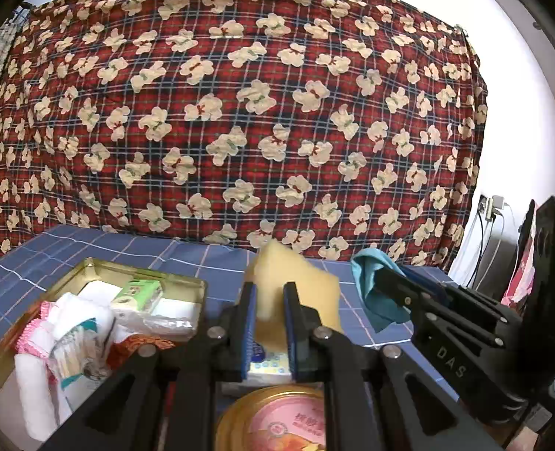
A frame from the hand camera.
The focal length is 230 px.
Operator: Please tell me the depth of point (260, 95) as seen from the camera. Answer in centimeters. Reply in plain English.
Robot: The distance from the camera to point (260, 95) is 38.6 centimeters.
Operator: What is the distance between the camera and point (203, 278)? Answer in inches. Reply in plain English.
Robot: In camera coordinates, point (203, 278) has a depth of 14.2 inches.
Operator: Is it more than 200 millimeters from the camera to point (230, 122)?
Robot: yes
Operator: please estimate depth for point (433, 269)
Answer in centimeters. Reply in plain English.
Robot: The depth of point (433, 269) is 58.6 centimeters.
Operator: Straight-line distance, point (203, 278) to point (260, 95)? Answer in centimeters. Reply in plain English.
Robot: The distance separating point (203, 278) and point (260, 95) is roughly 35.4 centimeters.
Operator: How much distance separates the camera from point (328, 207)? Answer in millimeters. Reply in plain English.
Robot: In this image, the depth of point (328, 207) is roughly 509 millimeters.
